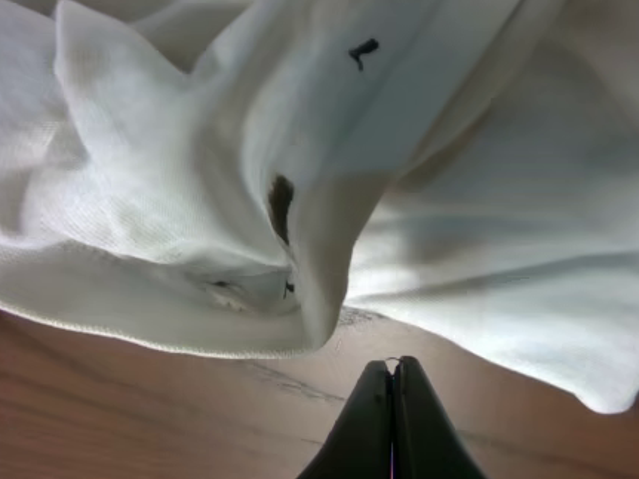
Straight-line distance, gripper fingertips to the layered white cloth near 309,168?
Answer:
Around 4.8 centimeters, I'd say.
